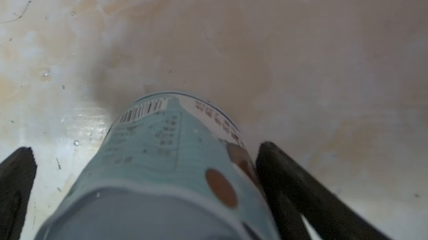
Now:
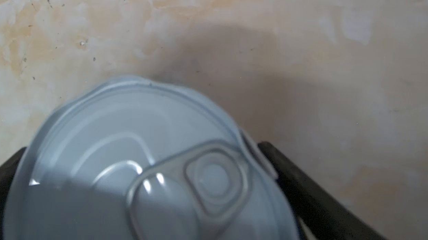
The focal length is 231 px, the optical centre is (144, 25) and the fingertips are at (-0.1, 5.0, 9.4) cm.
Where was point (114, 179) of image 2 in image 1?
out of view
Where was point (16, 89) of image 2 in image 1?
[1, 136]
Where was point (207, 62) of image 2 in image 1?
[177, 59]
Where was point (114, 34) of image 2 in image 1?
[74, 56]
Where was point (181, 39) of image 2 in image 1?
[144, 41]
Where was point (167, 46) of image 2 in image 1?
[132, 54]
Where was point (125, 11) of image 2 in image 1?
[77, 27]
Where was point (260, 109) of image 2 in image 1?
[238, 91]
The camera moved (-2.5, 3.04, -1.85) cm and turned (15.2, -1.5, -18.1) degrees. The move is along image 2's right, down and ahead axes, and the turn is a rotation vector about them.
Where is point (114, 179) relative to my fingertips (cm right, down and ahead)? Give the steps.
Same point in image 1: out of view, so can't triangulate
Depth by eye ≈ 6.6 cm
Right of the camera ≈ -0.9 cm
Down from the camera ≈ 4.2 cm
From the fingertips = (right, down, depth) − fingertips = (-0.9, 4.2, 6.6) − (-0.1, 5.0, 9.4) = (-0.8, -0.8, -2.8) cm
Between the fingers? no
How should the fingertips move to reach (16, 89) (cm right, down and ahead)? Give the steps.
Same point in image 1: (1, 136)
Lens distortion: small
Without the rotation = (1, 136) rotated by (-15.2, 1.5, 18.1) degrees = (-53, 159)
Parallax in y = 159 − 89 = 70 px
Pixels from centre = 159 − 25 = 134 px
Depth = (focal length × move down − pixels from centre × move ahead) / parallax = (231 × 3.04 − 134 × (-1.85)) / 70 = (702.24 − (-247.9)) / 70 = 950.14 / 70 = 13.6 cm
Right of the camera ≈ -7.5 cm
Down from the camera ≈ 3.6 cm
From the fingertips = (right, down, depth) − fingertips = (-7.5, 3.6, 13.6) − (-0.1, 5.0, 9.4) = (-7.4, -1.4, 4.2) cm
Between the fingers? no
